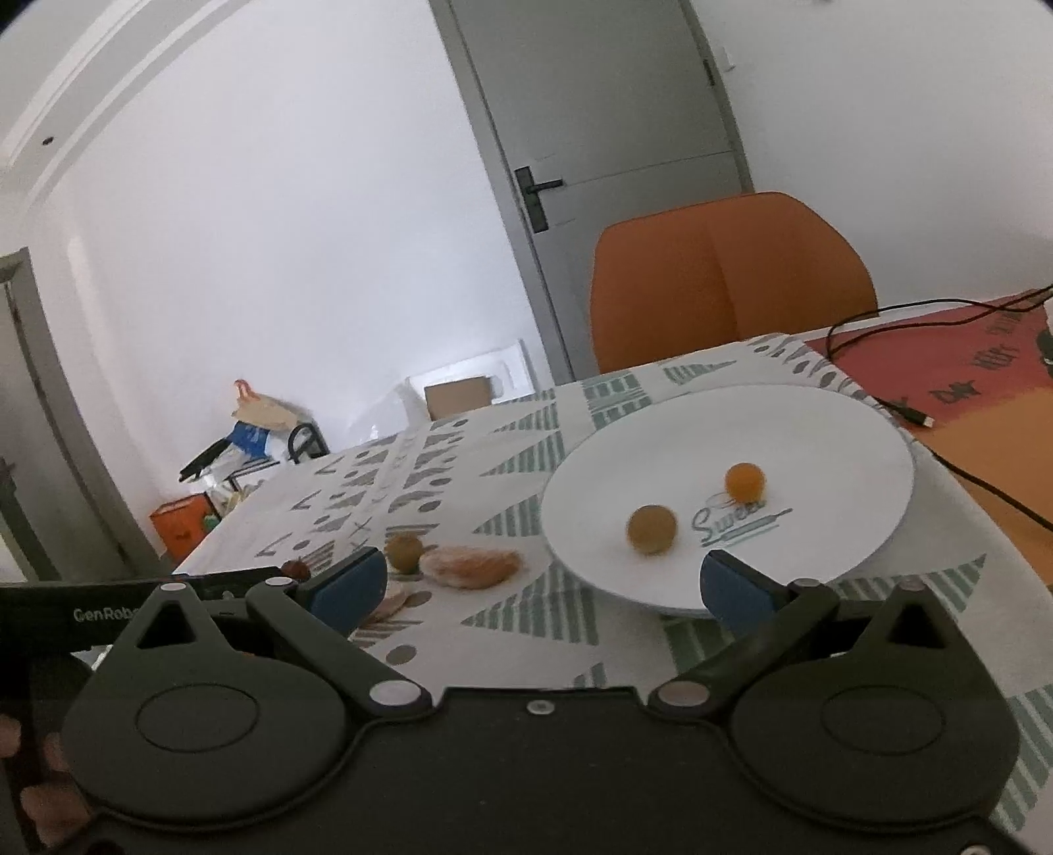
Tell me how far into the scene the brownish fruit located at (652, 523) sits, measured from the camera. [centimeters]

It's roughly 24 centimeters from the lens.

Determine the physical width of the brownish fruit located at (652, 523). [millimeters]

Something like 26 millimeters.

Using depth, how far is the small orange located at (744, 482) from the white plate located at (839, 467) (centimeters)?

Just about 6 centimeters.

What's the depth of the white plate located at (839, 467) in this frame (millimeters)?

240 millimeters or so.

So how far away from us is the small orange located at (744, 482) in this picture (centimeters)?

It's about 25 centimeters away.

